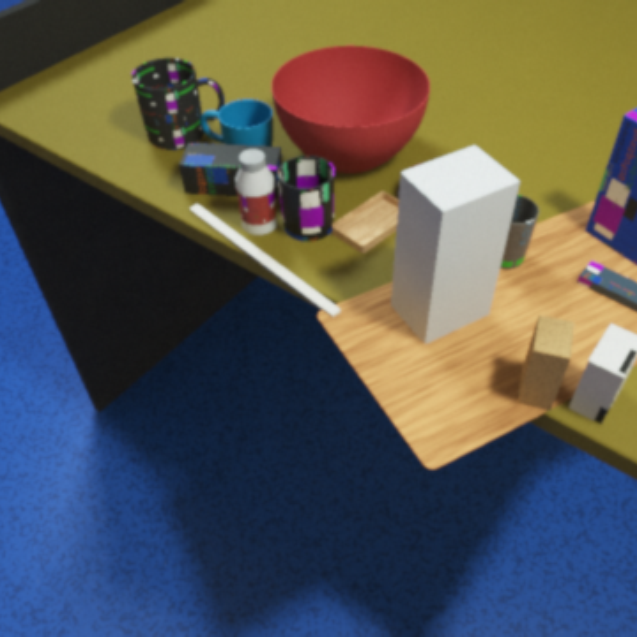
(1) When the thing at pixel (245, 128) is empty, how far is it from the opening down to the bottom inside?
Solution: 6 centimeters
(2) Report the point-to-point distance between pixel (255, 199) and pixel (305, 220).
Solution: 7 centimeters
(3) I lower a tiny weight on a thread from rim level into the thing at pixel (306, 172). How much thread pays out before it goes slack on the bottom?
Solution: 8 centimeters
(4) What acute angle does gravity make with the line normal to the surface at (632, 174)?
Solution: 90 deg
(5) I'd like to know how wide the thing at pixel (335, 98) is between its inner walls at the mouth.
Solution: 21 centimeters
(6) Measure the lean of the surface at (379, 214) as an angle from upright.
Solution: 89 deg
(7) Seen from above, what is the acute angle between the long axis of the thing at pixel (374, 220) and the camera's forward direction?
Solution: 47 deg
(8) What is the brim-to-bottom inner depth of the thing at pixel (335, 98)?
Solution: 10 centimeters
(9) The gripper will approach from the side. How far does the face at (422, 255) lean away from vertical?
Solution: 0 deg
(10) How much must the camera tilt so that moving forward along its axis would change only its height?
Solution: 42 deg
